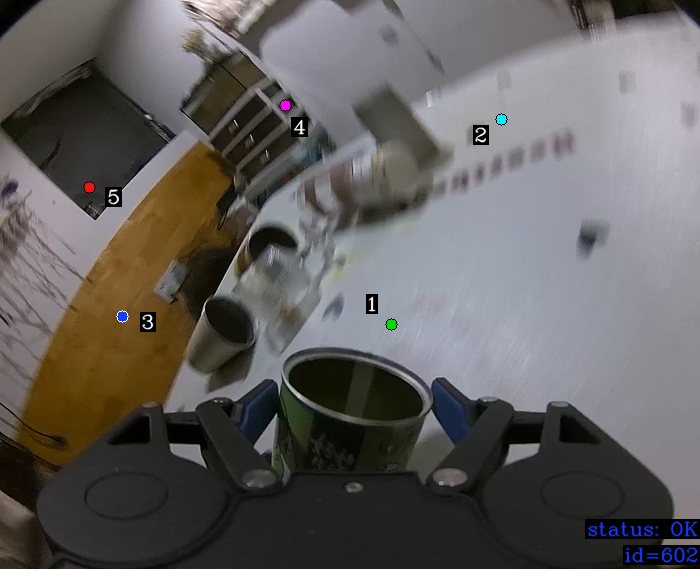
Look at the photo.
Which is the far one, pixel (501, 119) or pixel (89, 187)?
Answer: Pixel (89, 187).
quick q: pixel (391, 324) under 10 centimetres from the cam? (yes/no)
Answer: No.
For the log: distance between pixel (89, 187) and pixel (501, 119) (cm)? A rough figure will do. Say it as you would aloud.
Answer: One hundred forty-eight centimetres.
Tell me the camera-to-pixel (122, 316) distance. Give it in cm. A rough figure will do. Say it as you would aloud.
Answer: Ninety-eight centimetres.
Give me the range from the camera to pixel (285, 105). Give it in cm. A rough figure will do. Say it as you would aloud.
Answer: One hundred eight centimetres.
